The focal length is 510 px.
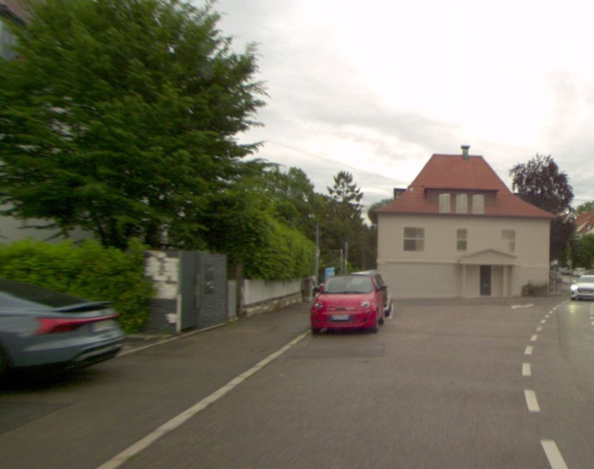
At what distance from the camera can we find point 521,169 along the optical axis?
45668mm

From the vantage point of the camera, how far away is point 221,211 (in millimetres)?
16219

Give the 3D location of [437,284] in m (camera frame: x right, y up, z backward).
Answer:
(9.60, -3.32, -33.58)

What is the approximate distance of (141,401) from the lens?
23.2 feet

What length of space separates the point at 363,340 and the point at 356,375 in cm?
428

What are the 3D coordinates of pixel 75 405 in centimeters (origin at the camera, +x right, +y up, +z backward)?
(-250, -207, -696)

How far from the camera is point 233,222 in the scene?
1739 centimetres

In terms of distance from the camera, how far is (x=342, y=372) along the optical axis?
839 cm

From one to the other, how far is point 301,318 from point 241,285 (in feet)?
7.82

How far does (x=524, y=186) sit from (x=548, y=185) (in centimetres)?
286

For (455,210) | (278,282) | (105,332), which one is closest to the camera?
(105,332)

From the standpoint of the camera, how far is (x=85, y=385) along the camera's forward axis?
26.4 feet

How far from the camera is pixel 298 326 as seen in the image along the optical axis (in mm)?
15822

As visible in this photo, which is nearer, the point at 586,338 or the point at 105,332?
the point at 105,332

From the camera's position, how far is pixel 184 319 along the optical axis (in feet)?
41.7

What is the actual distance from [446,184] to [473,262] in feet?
25.2

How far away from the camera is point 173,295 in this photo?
1216 centimetres

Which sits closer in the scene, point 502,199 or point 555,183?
point 502,199

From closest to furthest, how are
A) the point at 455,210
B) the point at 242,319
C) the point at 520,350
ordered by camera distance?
1. the point at 520,350
2. the point at 242,319
3. the point at 455,210

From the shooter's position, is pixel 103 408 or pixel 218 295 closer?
pixel 103 408

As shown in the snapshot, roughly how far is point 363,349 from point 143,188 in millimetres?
7371

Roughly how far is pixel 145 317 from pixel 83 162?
171 inches

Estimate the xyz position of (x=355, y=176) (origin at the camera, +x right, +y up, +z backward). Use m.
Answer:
(9.65, 8.94, -80.01)
